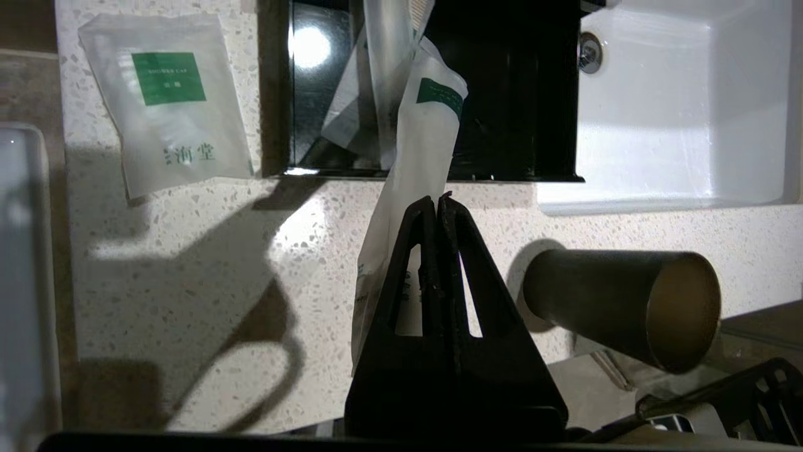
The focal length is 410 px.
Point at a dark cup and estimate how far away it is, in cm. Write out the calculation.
Pixel: (622, 304)
Edge pixels: (603, 346), (641, 251)
Apparent span = √((641 − 603)² + (346 − 251)²) = 102 px
Physical span ≈ 7.0 cm
Depth = focal length × physical span ÷ apparent span = 410 × 7.0 ÷ 102 = 28.1 cm
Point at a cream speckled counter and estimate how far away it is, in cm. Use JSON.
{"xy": [207, 295], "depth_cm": 24.1}
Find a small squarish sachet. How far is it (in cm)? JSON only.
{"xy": [167, 100], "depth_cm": 21.3}
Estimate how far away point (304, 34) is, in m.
0.255
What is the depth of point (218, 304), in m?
0.243
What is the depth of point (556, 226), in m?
0.356
